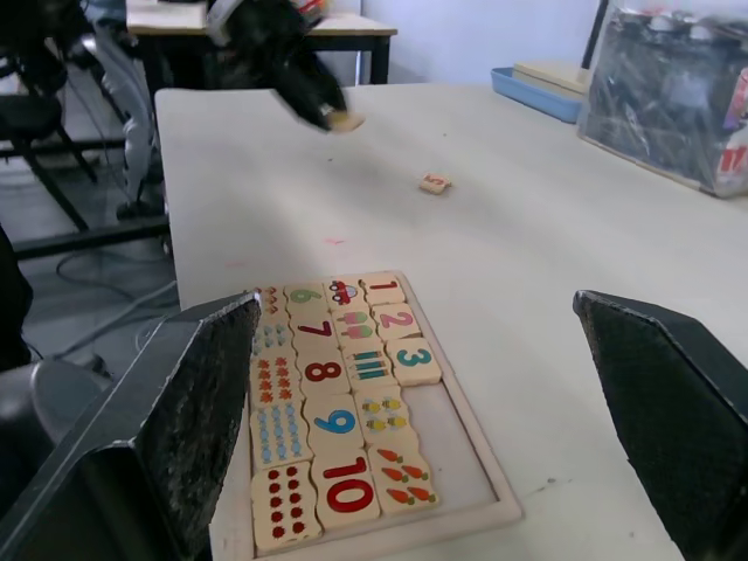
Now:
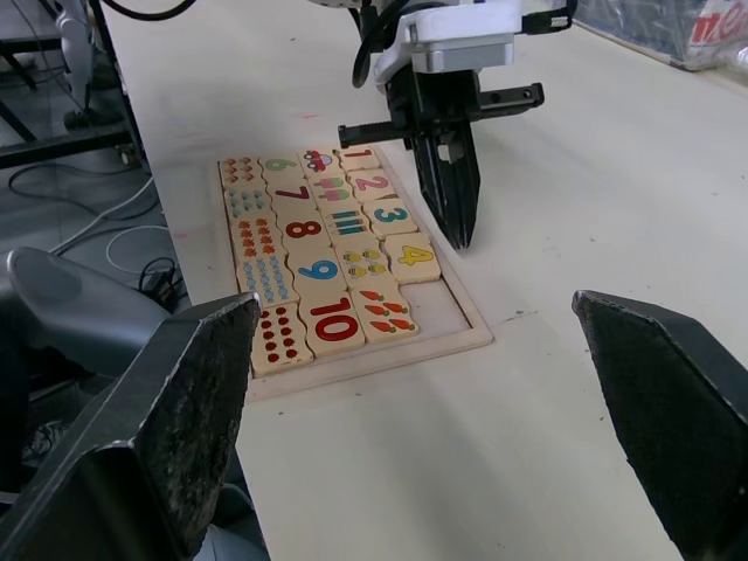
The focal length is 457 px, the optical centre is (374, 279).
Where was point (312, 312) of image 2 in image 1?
[325, 474]
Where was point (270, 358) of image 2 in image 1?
[275, 532]
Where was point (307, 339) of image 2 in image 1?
[317, 509]
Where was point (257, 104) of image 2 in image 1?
[288, 228]
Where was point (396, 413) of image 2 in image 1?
out of view
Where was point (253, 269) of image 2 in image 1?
[267, 418]
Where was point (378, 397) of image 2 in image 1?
out of view
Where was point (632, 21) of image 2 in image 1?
[658, 149]
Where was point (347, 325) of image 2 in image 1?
[362, 493]
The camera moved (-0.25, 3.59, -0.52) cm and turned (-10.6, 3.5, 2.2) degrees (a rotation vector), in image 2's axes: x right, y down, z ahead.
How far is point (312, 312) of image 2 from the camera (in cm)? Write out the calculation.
In image 1: (325, 474)
Lens distortion: small
Without the rotation = (325, 474) rotated by (10.6, -3.5, -2.2) degrees = (306, 384)
Disparity in y = 384 − 312 = 72 px
Pixels from centre = 384 − 279 = 105 px
Depth = (focal length × move down − pixels from centre × move ahead) / disparity = (457 × 3.59 − 105 × (-0.52)) / 72 = (1640.63 − (-54.6)) / 72 = 1695.23 / 72 = 23.5 cm
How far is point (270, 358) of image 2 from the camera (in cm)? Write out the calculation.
In image 1: (275, 532)
Lens distortion: small
Without the rotation = (275, 532) rotated by (10.6, -3.5, -2.2) degrees = (262, 437)
Disparity in y = 437 − 358 = 79 px
Pixels from centre = 437 − 279 = 158 px
Depth = (focal length × move down − pixels from centre × move ahead) / disparity = (457 × 3.59 − 158 × (-0.52)) / 79 = (1640.63 − (-82.16)) / 79 = 1722.79 / 79 = 21.8 cm
